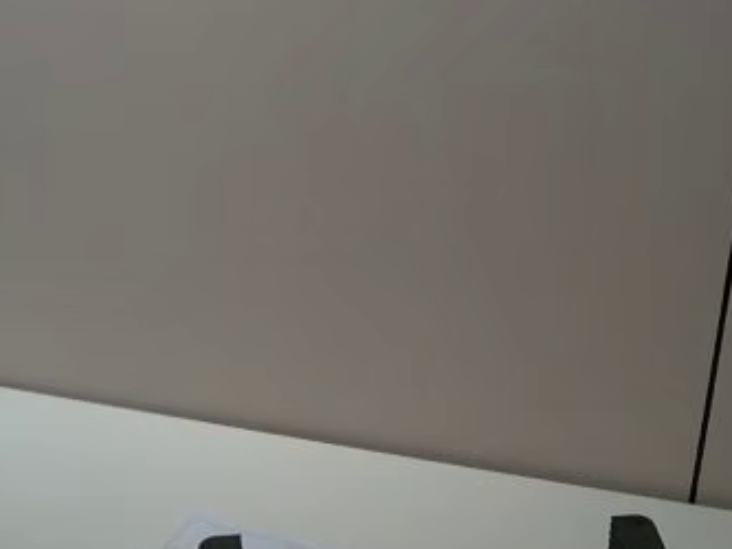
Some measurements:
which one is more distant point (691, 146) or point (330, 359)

Point (330, 359)

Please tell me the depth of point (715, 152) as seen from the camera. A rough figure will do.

53 cm

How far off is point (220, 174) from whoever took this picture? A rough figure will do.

64 cm

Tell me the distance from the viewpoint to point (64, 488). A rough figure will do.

62 cm

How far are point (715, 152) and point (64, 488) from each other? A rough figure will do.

49 cm

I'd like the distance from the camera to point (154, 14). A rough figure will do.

62 cm

